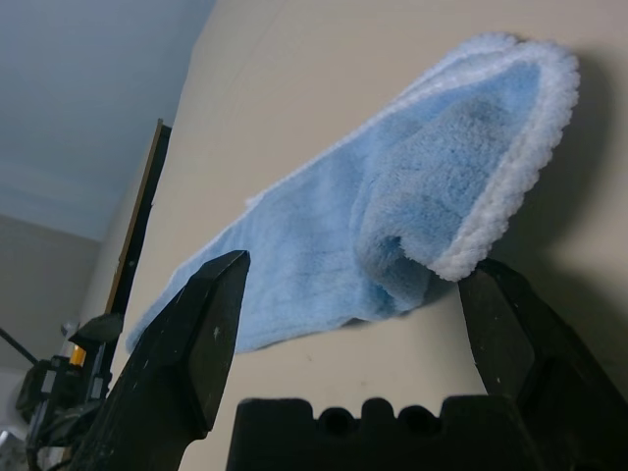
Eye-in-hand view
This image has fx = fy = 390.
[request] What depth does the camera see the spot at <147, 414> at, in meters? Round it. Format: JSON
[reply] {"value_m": 0.07}
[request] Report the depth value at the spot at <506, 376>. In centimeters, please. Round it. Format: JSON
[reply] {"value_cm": 9}
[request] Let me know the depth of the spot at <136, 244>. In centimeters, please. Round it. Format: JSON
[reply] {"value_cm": 129}
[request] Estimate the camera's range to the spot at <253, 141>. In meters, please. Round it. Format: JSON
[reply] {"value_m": 0.41}
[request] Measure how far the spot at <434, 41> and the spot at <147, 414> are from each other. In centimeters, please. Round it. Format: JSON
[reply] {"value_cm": 21}
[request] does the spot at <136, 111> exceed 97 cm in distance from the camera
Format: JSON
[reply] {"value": true}
